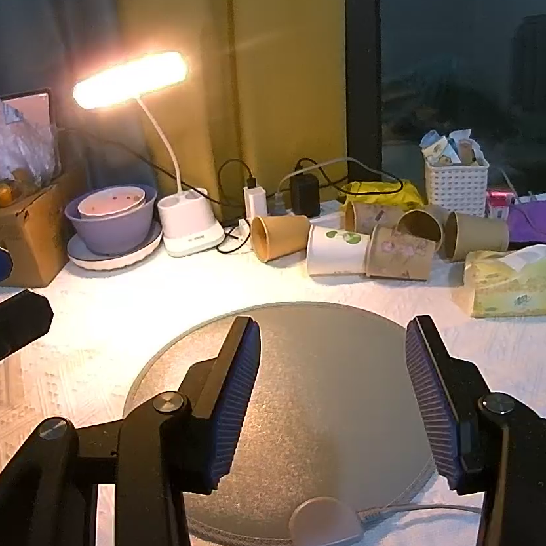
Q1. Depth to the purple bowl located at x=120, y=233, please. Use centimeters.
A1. roughly 57.1 centimeters

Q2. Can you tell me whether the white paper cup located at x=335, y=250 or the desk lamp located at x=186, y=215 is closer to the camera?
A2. the white paper cup

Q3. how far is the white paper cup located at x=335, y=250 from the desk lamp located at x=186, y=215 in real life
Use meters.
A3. roughly 0.279 meters

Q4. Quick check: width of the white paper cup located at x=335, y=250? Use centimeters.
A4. roughly 7.8 centimeters

